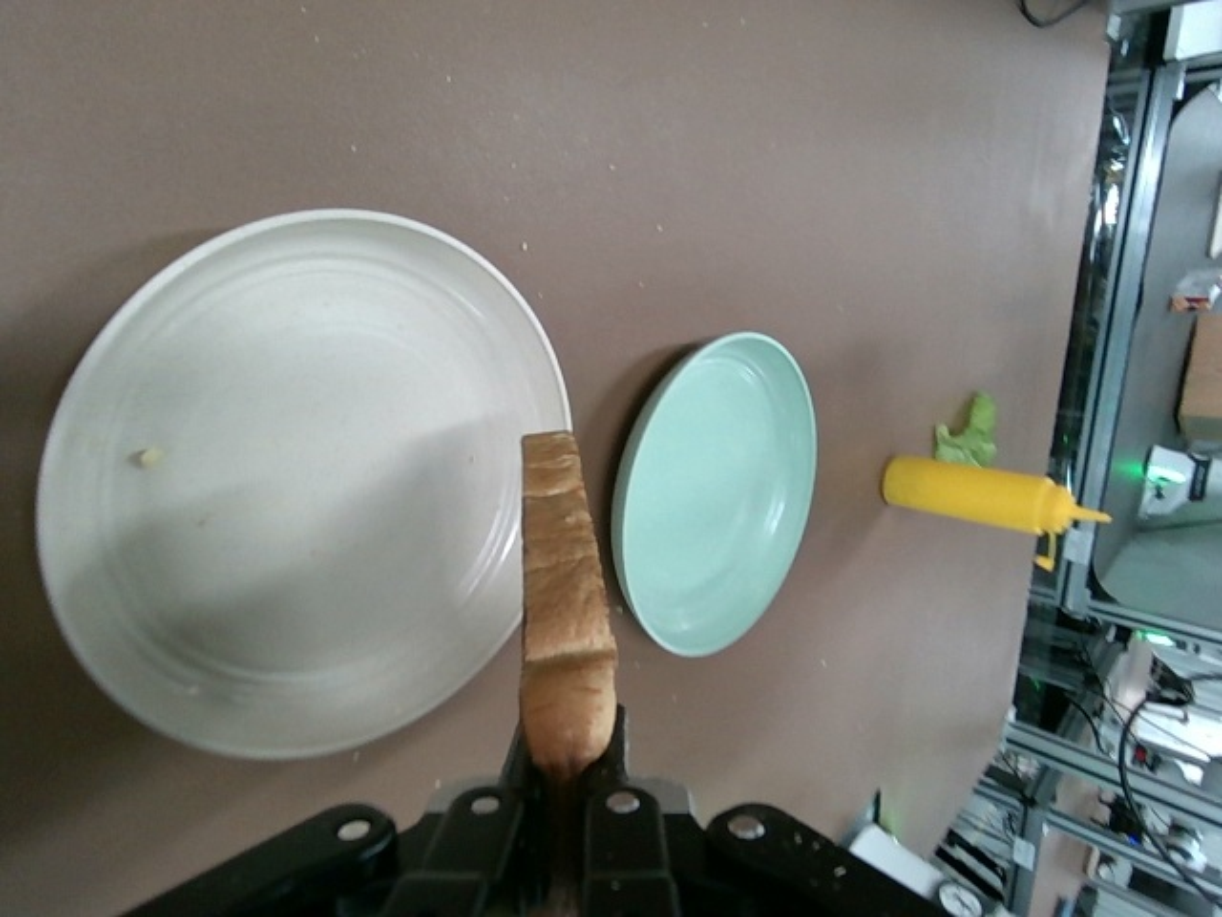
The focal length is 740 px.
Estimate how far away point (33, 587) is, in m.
0.224
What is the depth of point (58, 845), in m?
0.241
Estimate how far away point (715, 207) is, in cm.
44.2
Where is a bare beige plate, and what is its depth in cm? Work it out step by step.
Location: (287, 480)
Edge pixels: (222, 753), (368, 212)
Size in the image = sqrt((368 - 222)**2 + (753 - 212)**2) = 560 px
Actual size ~ 19.3 cm
Depth = focal length * actual size / size in the image = 740 * 19.3 / 560 = 25.5 cm
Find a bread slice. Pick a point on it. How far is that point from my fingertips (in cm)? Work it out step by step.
Where the fingertips would meet: pixel (571, 746), depth ~ 16.4 cm
Bread slice: pixel (566, 595), depth ~ 15.4 cm
Forward = object depth - fingertip depth = 15.4 - 16.4 = -1.0 cm
Right of the fingertips ~ 0.0 cm
Down from the fingertips ~ -3.6 cm
Total distance = sqrt(forward**2 + right**2 + down**2) = sqrt((-1.0)**2 + 0.0**2 + (-3.6)**2) = 3.7 cm
